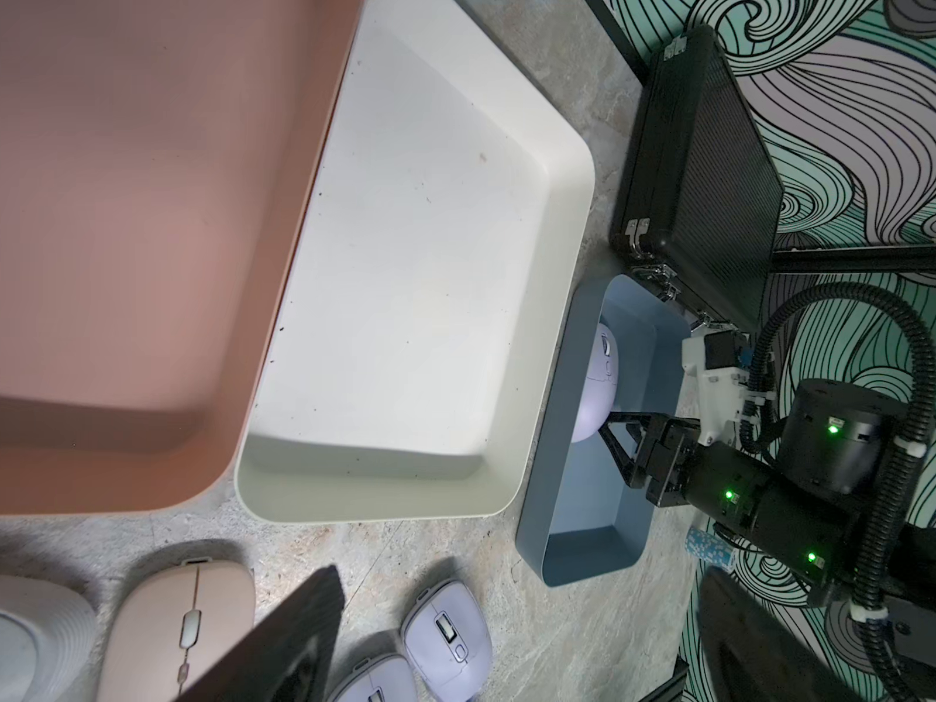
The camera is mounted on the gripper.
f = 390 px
- in this photo, which way does the bluish-white mouse at (445, 632) have to slide to end up at the pink tray at (148, 115): right or left?
= left
- In which vertical direction within the image would the gripper move away from the pink tray at (148, 115)?
= down
- In the camera frame, which vertical direction should the end effector take to avoid the bluish-white mouse at (445, 632): down or up?
= up
- From the camera's point of view, does the pink tray at (148, 115) need to move closer or farther to get to the bluish-white mouse at (445, 632)?
= farther
